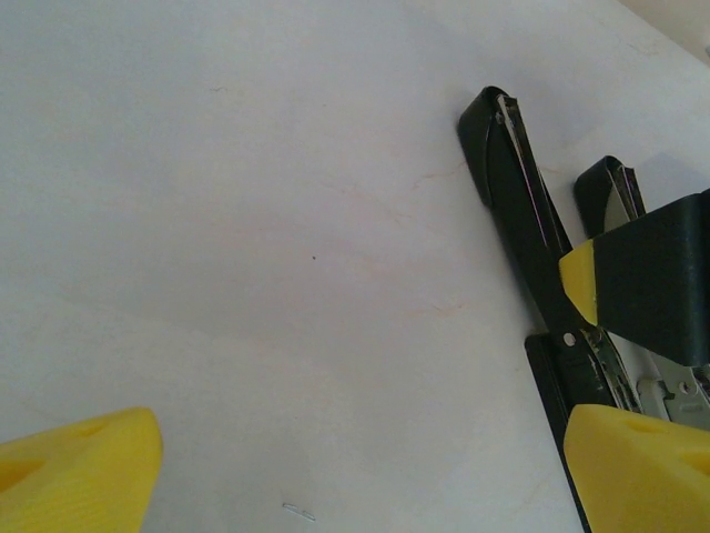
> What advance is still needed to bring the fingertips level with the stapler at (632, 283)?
74 millimeters
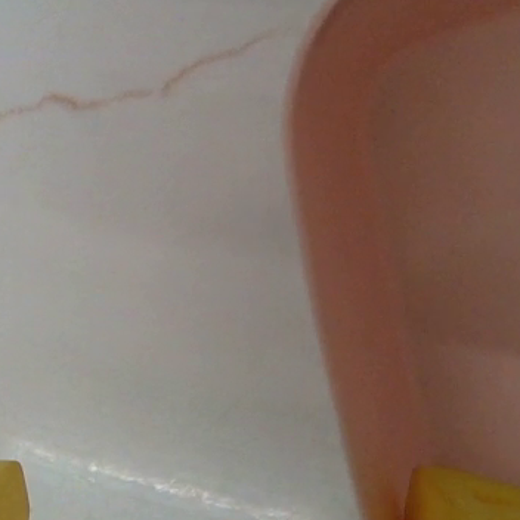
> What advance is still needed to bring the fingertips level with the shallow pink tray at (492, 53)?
35 millimeters
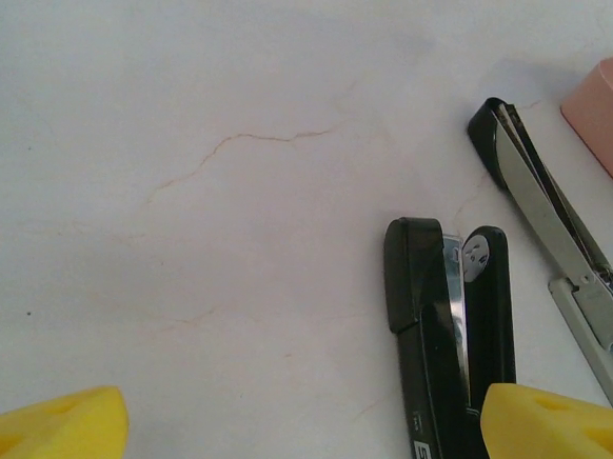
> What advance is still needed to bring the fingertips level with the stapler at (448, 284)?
122 millimeters
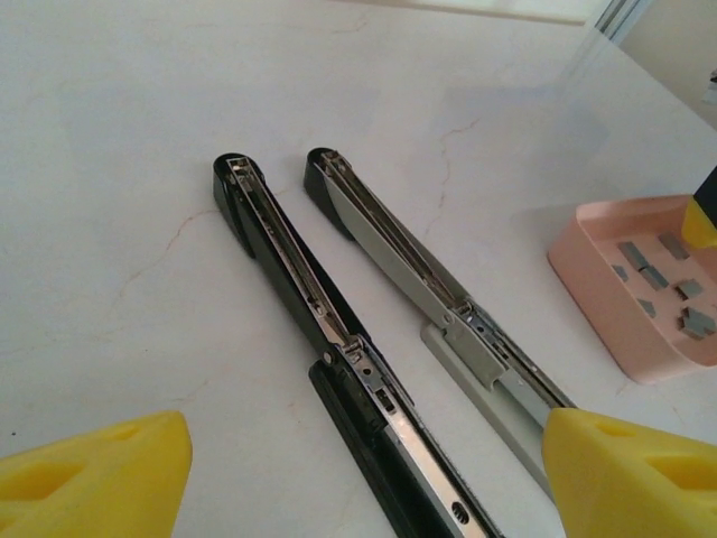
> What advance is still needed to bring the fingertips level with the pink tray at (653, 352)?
151 millimeters
